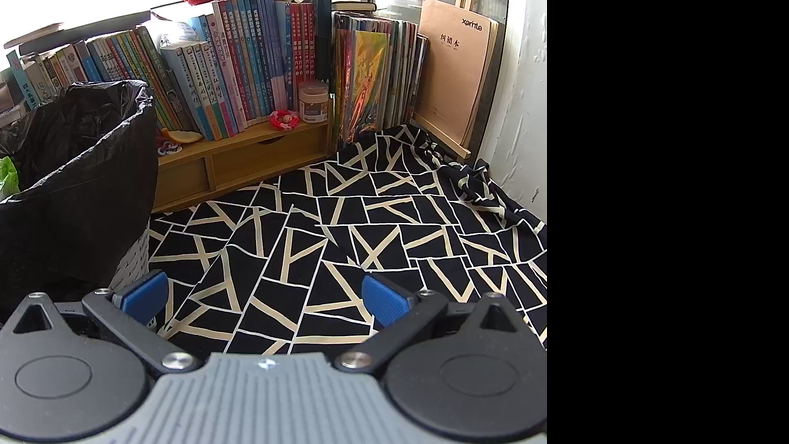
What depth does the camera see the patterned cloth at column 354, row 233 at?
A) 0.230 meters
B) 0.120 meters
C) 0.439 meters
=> C
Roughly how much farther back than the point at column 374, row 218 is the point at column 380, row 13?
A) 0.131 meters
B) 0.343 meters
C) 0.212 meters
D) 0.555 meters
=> A
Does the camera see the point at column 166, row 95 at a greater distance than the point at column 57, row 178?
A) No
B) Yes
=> B
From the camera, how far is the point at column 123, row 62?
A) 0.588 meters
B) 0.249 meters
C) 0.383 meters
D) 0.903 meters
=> C
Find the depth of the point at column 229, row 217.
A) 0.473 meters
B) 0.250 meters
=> A
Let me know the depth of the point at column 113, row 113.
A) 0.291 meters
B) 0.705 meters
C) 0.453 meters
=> A
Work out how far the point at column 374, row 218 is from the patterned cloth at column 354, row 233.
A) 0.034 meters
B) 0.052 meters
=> B
